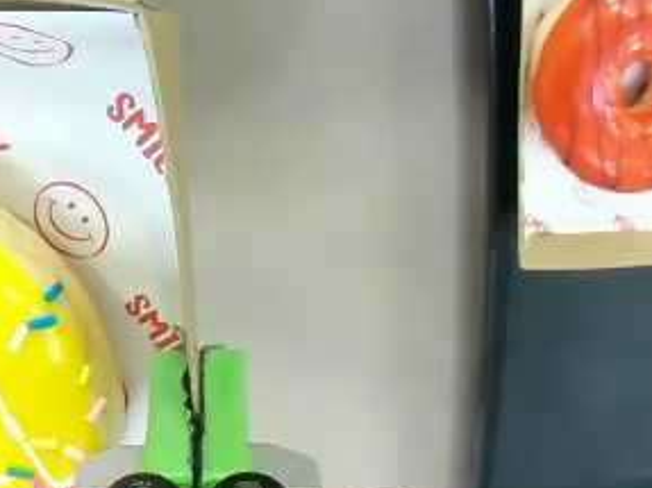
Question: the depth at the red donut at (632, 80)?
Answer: The camera is 31.6 centimetres from the red donut at (632, 80).

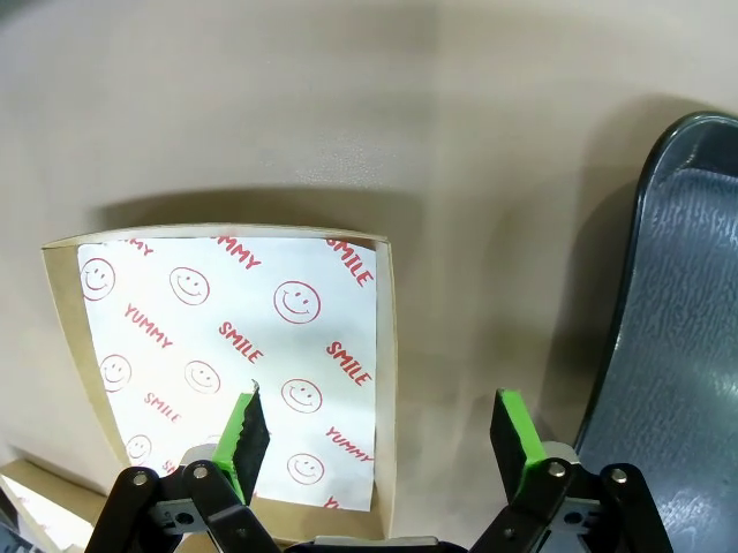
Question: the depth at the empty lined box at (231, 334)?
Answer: The camera is 15.8 centimetres from the empty lined box at (231, 334).

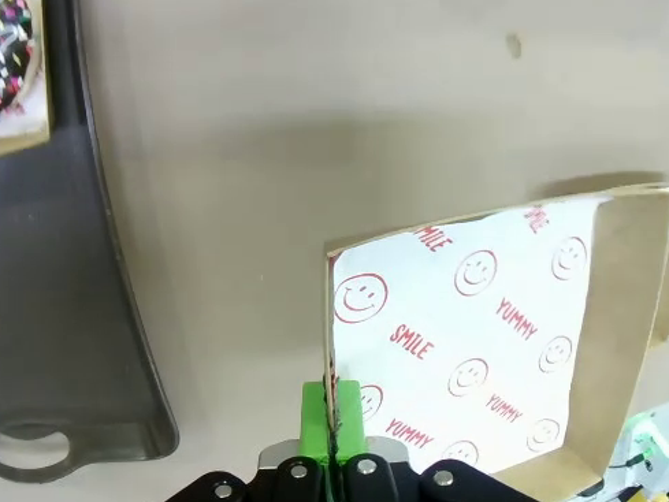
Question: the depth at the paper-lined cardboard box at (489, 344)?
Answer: The camera is 17.3 centimetres from the paper-lined cardboard box at (489, 344).

